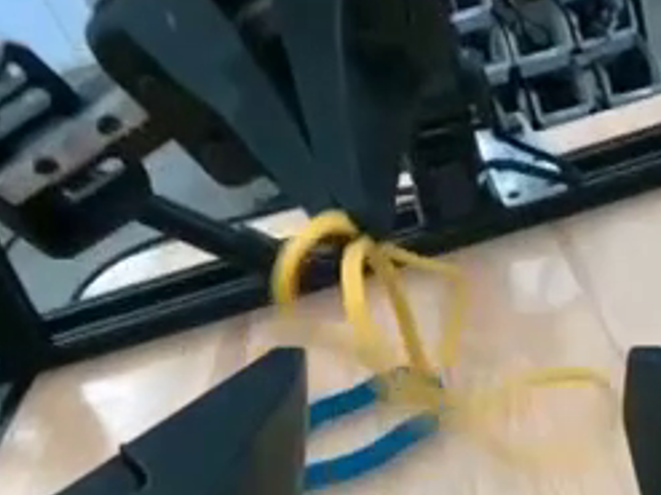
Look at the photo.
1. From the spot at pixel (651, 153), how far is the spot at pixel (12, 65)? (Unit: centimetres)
52.5 cm
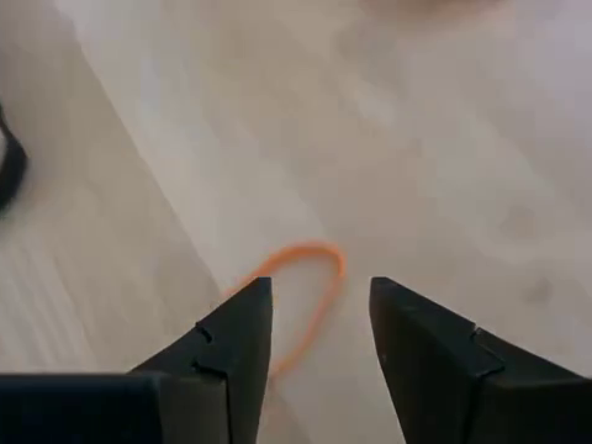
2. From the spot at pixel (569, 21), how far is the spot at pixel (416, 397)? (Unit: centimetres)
22.6 cm
